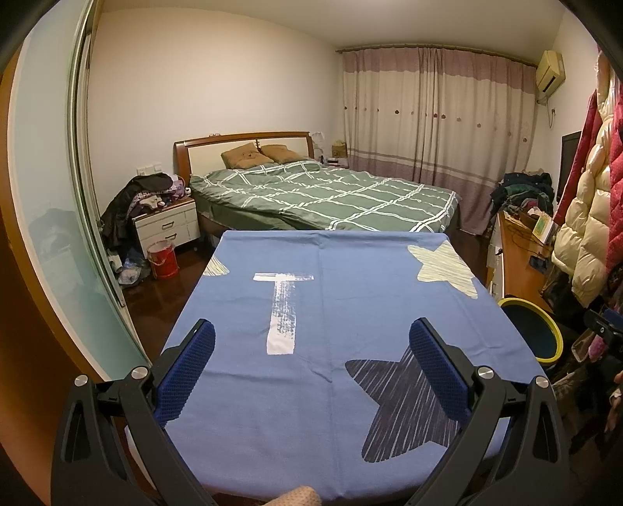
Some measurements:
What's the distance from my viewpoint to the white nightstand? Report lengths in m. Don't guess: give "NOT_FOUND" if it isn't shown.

1.75 meters.

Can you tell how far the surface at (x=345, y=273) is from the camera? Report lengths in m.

0.49 meters.

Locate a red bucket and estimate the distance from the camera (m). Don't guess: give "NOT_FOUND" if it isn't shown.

(x=162, y=258), 1.62 meters

